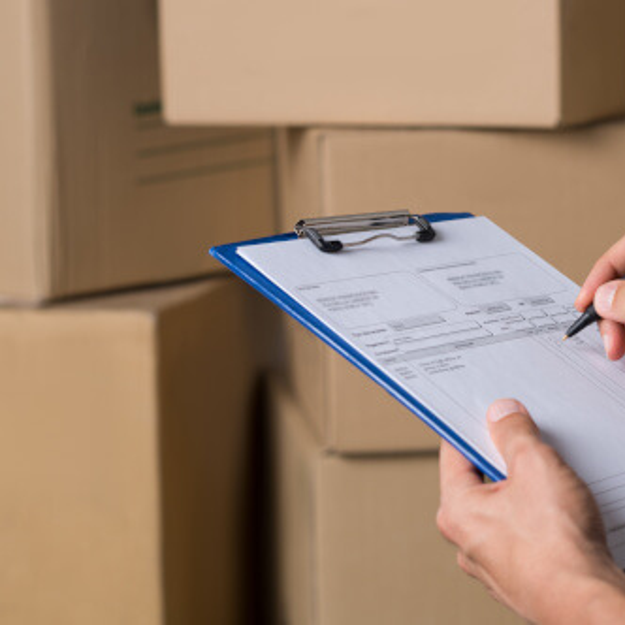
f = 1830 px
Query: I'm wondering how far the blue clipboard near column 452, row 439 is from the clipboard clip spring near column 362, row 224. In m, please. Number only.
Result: 0.19
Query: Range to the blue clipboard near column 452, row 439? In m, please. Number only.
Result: 0.95
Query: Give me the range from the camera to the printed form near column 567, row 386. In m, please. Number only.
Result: 1.01
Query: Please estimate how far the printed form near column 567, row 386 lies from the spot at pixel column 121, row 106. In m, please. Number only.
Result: 0.73
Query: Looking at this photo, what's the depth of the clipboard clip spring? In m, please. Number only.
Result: 1.09
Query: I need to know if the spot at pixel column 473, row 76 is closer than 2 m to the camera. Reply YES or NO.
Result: YES
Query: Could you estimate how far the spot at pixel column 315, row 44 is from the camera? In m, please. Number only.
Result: 1.47
